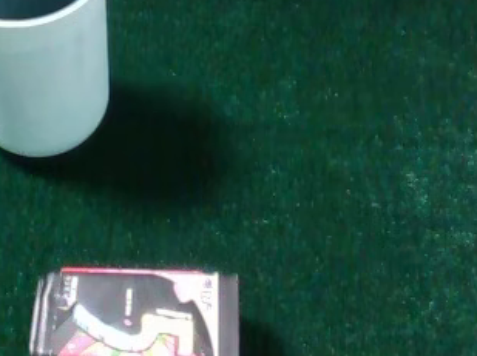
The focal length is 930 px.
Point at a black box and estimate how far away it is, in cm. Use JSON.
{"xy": [133, 335], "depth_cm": 34.9}
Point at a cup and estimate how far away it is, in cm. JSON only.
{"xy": [25, 51], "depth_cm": 38.0}
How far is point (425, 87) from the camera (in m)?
0.482
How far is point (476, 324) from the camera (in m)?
0.396
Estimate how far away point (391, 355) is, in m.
0.387
